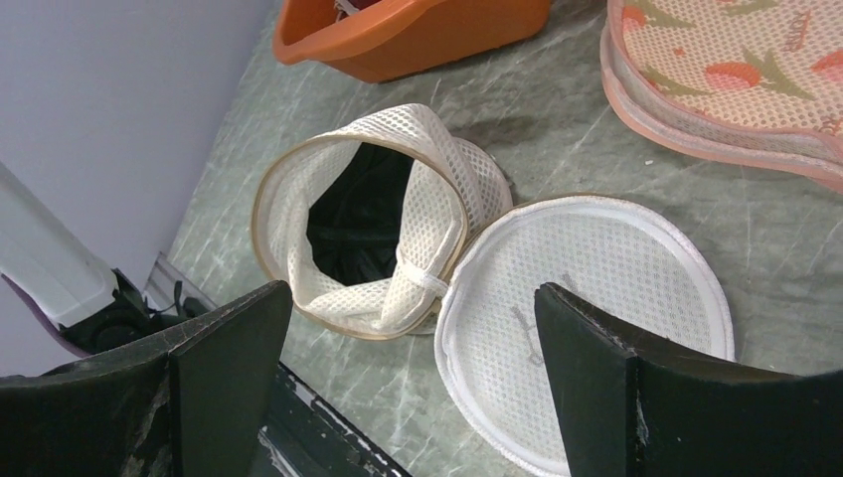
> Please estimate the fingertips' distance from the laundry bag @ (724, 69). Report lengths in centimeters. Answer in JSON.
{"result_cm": 21.2}
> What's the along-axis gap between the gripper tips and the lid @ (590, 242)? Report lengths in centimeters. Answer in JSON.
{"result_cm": 7.9}
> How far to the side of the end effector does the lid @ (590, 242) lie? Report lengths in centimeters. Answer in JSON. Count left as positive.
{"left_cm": -10.0}
